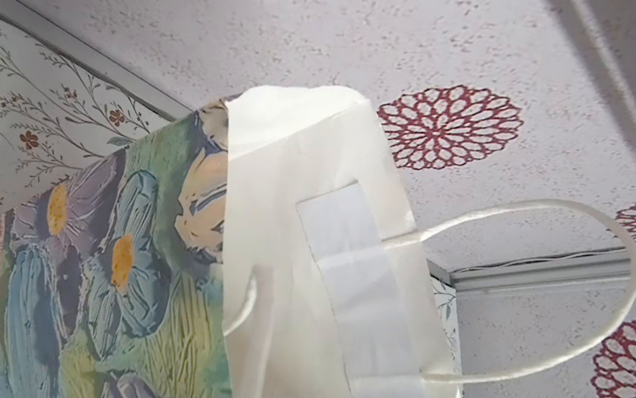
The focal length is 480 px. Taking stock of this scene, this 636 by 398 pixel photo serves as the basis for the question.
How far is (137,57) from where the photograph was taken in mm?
462

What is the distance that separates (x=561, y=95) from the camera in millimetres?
540

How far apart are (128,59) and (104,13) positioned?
0.197 ft

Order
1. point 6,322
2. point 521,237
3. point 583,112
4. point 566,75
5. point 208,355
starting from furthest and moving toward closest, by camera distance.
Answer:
point 521,237 > point 583,112 > point 566,75 > point 6,322 > point 208,355

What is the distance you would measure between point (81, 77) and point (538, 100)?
0.45 m

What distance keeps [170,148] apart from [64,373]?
109 millimetres

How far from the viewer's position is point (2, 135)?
0.34 m

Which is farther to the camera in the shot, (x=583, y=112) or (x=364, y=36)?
(x=583, y=112)

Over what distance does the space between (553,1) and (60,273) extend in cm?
41.5

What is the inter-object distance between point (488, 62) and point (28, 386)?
0.46 m

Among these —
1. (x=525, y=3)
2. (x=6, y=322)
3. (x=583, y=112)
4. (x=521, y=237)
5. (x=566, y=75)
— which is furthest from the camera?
(x=521, y=237)

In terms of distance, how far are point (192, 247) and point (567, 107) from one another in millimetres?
510

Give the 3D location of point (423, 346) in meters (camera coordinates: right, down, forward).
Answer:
(0.048, 0.067, 0.253)

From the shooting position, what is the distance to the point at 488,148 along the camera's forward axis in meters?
0.63

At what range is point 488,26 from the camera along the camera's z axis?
451 millimetres

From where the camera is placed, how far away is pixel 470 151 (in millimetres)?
631

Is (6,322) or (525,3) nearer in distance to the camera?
(6,322)

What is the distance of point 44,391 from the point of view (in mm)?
204

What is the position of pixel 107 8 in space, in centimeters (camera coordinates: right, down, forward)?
(-19.3, -16.2, 40.6)

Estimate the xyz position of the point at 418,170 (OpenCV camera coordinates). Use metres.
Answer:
(0.121, -0.035, 0.672)

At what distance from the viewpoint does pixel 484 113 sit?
1.853 ft

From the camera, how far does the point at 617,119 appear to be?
0.58 meters

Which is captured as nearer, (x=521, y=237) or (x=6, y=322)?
(x=6, y=322)
